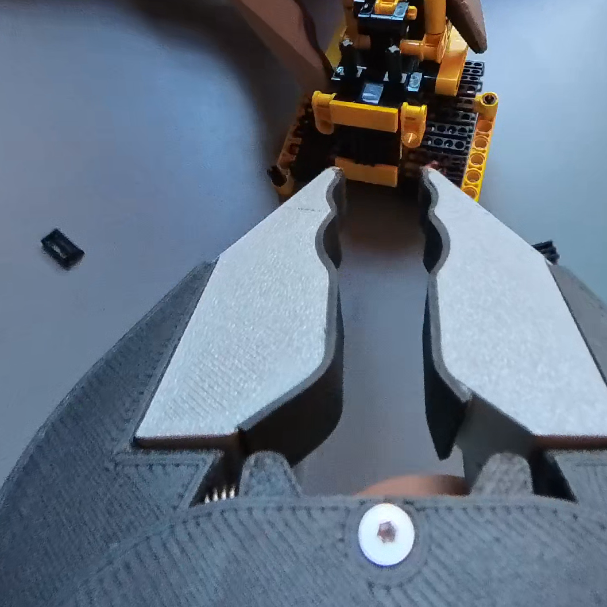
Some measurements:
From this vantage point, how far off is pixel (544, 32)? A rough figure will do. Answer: That's 8 inches.
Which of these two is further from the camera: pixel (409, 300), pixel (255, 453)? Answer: Pixel (409, 300) is further.
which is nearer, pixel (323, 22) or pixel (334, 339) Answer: Pixel (334, 339) is in front.
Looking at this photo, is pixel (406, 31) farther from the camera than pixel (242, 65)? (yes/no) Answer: no
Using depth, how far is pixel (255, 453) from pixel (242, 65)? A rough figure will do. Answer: About 8 inches.
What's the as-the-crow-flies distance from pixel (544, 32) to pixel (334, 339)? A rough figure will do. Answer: 9 inches
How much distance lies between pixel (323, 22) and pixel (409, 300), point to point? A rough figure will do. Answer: It's about 7 inches.
